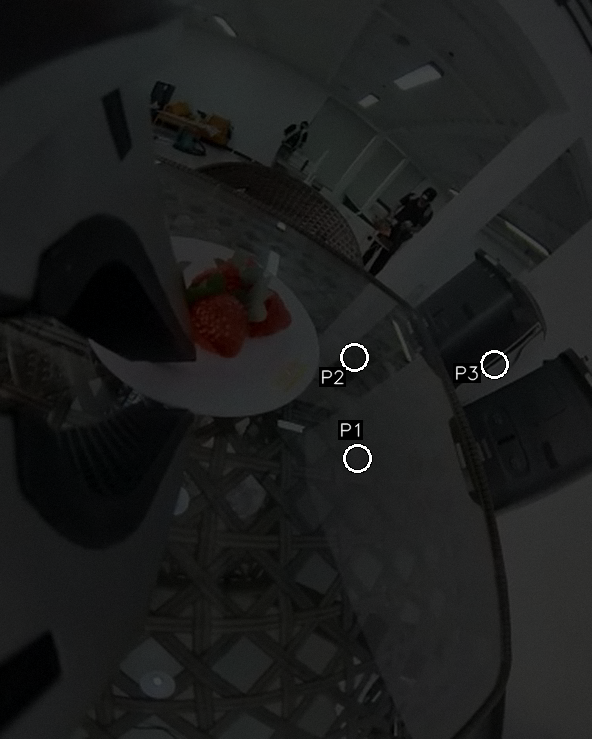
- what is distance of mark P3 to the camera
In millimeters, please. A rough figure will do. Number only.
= 1143
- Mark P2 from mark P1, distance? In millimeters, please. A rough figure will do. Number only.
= 104
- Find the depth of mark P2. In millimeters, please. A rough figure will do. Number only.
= 227
